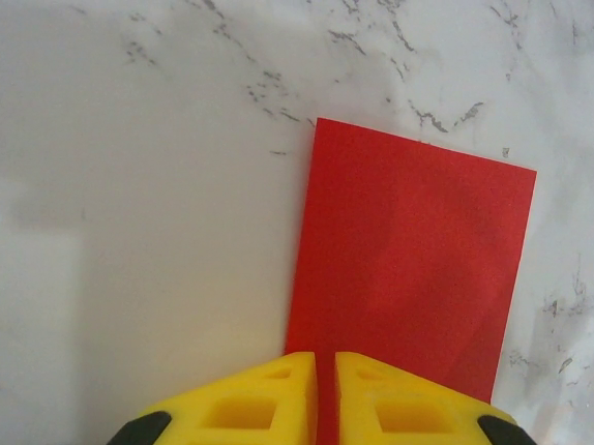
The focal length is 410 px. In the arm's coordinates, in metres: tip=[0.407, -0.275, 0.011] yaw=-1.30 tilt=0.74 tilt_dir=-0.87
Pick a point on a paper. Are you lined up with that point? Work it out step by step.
Paper: at (415, 249)
Spot straight below the gripper: (324, 372)
Offset right in the picture ~ 0.029 m
Offset up in the picture ~ 0.025 m
Picture right, in the arm's axes = (cos(yaw), sin(yaw)) = (cos(-1.30), sin(-1.30)) = (0.267, -0.964)
Picture up, in the arm's axes = (-sin(yaw), cos(yaw)) = (0.964, 0.267)
Move = offset right * picture right + offset up * picture up = 0.029 * (0.267, -0.964) + 0.025 * (0.964, 0.267) = (0.032, -0.021) m
Target = tip + move = (0.407, -0.275) + (0.032, -0.021) = (0.439, -0.296) m
Length of the move = sqrt(0.032**2 + (-0.021)**2) = 0.038 m
Lined up (within 0.02 m)? 0.038 >= 0.02, so no
